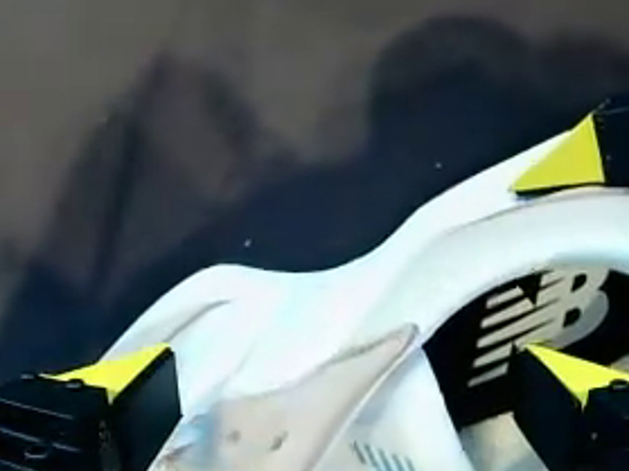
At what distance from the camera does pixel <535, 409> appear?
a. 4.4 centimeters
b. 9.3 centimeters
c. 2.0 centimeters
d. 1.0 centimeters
b

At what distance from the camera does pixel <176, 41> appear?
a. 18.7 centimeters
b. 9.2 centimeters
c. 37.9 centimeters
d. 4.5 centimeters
a

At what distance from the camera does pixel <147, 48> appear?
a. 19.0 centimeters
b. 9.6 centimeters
a

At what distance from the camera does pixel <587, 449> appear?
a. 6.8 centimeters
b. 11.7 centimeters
a

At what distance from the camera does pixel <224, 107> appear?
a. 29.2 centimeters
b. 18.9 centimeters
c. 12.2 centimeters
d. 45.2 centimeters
b

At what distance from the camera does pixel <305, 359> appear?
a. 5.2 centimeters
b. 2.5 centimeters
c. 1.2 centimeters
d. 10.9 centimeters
d

